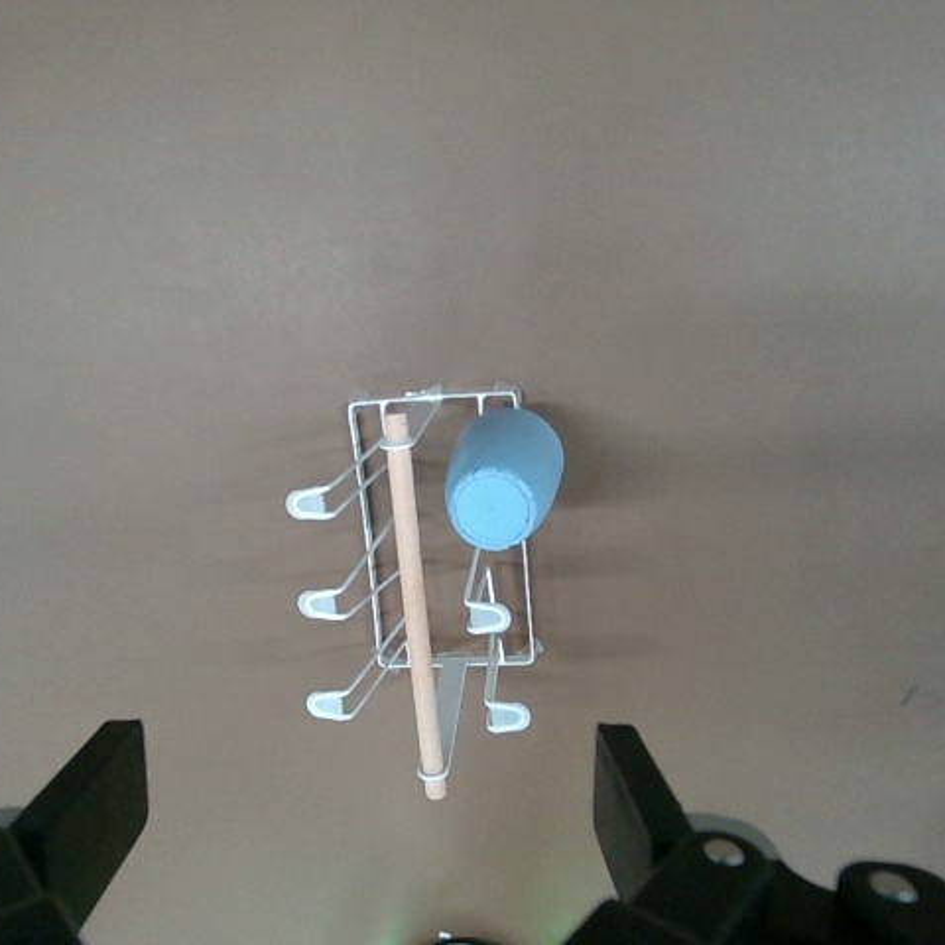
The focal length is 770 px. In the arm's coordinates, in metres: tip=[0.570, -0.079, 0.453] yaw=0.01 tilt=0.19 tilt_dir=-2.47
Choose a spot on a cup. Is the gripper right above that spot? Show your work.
Cup: at (503, 479)
Where the gripper would land: (474, 486)
Gap right in the picture ≈ 0.017 m
Gap up in the picture ≈ 0.005 m
Picture right, in the arm's axes = (cos(yaw), sin(yaw)) = (cos(0.01), sin(0.01)) = (1.000, 0.010)
Picture up, in the arm's axes = (-sin(yaw), cos(yaw)) = (-0.010, 1.000)
Move = gap right · picture right + gap up · picture up = 0.017 · (1.000, 0.010) + 0.005 · (-0.010, 1.000) = (0.017, 0.005) m
New position = tip + move = (0.570, -0.079) + (0.017, 0.005) = (0.587, -0.074) m
Length of the move = √(0.017² + 0.005²) = 0.018 m
Lined up (within 0.02 m)? 0.018 < 0.02, so yes
